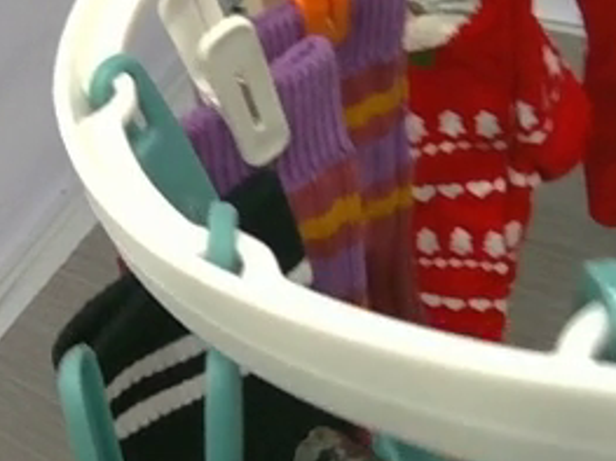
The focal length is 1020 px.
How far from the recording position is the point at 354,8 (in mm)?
318

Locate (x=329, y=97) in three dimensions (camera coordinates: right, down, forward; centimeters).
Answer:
(0.4, -3.6, 29.1)

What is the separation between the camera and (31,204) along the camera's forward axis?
81.4cm

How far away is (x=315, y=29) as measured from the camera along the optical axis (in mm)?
304

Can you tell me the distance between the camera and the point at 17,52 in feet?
2.48

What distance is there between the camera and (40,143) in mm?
802

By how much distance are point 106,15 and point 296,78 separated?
3.05 inches

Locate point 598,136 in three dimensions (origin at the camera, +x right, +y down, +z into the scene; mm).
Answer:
(125, -40, 487)

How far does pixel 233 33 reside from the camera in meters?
0.25

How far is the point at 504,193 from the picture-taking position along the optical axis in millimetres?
460

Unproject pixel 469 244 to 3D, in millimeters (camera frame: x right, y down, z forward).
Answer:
(68, 7, 466)

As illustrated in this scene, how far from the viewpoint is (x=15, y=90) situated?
0.76 meters

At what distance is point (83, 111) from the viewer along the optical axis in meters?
0.18
